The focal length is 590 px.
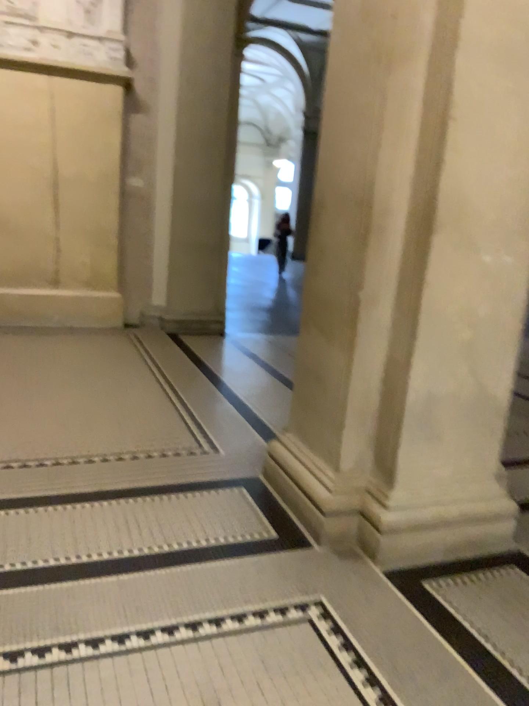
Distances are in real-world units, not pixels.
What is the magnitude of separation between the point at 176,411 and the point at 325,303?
5.87 feet

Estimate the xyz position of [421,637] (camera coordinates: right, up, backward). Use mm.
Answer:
(537, -984, -2045)

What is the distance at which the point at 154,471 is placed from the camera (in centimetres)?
314

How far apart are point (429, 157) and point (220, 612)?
185cm

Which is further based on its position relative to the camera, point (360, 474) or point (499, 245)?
point (360, 474)

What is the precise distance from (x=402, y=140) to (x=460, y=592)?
179 cm

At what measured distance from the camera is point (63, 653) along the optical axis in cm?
184

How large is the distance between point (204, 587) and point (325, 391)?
995 millimetres

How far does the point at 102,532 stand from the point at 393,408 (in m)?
1.34

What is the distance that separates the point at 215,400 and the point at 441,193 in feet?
8.43

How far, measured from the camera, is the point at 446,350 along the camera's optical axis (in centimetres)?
244

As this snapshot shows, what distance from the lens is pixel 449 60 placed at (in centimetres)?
222

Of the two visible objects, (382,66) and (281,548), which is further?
(281,548)

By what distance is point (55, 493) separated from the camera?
2.83 meters

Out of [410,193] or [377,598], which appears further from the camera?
[410,193]

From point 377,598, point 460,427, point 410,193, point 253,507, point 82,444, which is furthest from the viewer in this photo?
point 82,444

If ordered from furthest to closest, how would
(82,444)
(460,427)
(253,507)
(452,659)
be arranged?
(82,444)
(253,507)
(460,427)
(452,659)

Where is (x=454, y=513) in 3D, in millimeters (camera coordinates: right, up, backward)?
(824, -706, -2590)

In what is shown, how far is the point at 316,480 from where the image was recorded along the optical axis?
2.67 meters

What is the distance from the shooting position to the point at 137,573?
2258 millimetres

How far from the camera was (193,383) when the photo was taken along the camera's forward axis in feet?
15.6

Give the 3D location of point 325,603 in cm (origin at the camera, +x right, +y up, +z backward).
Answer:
(22, -92, -217)

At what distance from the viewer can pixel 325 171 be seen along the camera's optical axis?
109 inches
